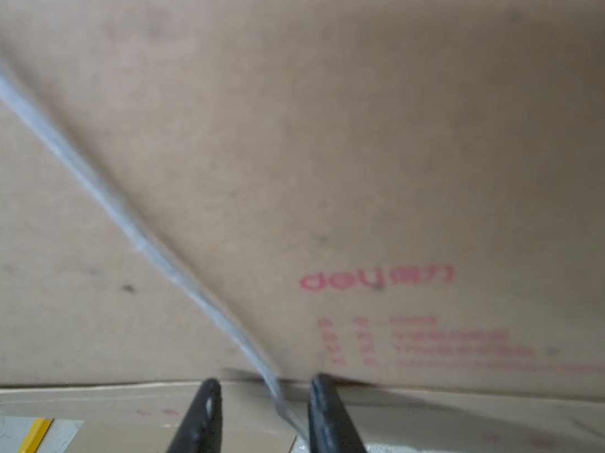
Operator: Could you check which is nearer to the camera, the surface at (588, 186) or the surface at (339, 350)?
Robot: surface at (588, 186)
Operator: Is the separation between the surface at (234, 253) and the camera under 10 cm?
Robot: Yep.
Operator: How far away does the surface at (507, 213) sit from the point where this was shot? In cm, please. Leave out the unit.
Robot: 5.8
Operator: How far back from the lens is the surface at (244, 252)? In cm, please. Leave out the unit.
Robot: 6.9
Operator: What is the distance between the camera and the surface at (127, 209)? In cm, please. Leave out the unit.
Robot: 6.2
